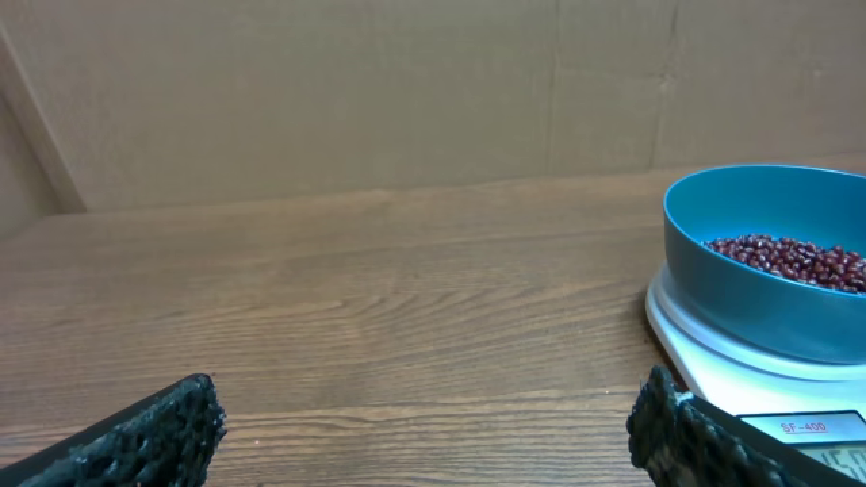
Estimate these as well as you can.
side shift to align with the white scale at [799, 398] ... 21.3 cm right.
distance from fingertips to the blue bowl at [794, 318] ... 23.3 cm.
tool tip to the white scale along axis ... 11.9 cm.
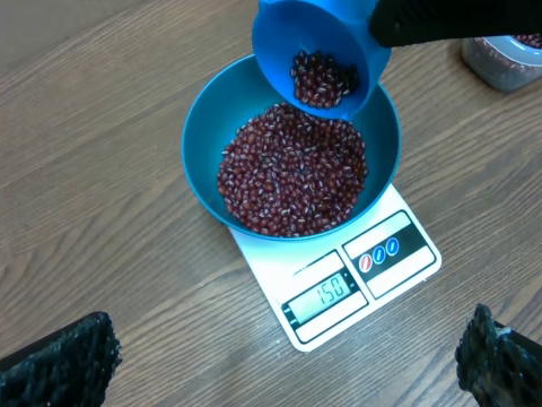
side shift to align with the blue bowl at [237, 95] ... 5.1 cm left.
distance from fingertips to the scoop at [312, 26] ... 18.7 cm.
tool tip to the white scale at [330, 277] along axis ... 19.0 cm.
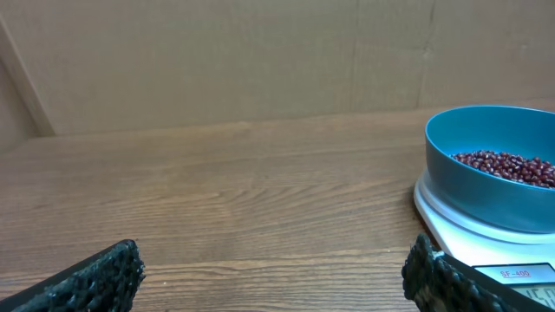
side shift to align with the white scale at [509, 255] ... 21.1 cm right.
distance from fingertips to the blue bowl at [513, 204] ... 23.5 cm.
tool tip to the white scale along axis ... 11.9 cm.
